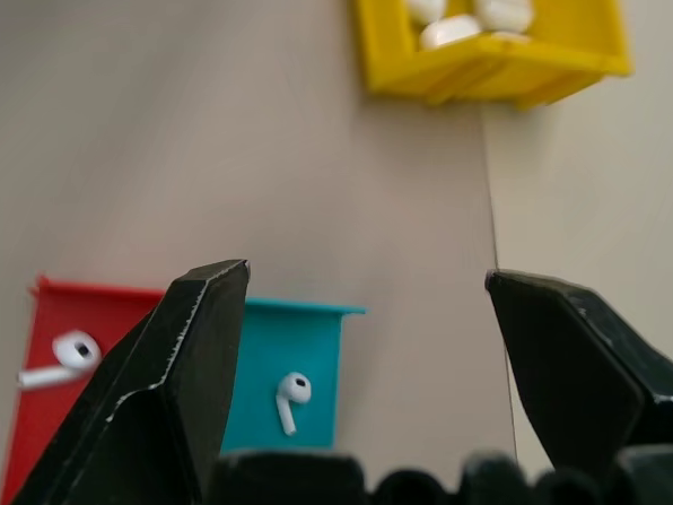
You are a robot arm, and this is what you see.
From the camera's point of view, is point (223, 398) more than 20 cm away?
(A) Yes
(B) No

B

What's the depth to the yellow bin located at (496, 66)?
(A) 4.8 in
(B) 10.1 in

B

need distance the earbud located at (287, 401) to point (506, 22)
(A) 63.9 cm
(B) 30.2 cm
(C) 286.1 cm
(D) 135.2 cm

B

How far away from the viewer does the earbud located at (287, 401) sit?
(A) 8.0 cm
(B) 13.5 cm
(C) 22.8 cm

C

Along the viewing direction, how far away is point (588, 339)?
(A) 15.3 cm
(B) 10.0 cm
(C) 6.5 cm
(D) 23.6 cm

C

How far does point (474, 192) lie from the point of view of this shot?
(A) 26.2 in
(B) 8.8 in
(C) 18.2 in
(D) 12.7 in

D

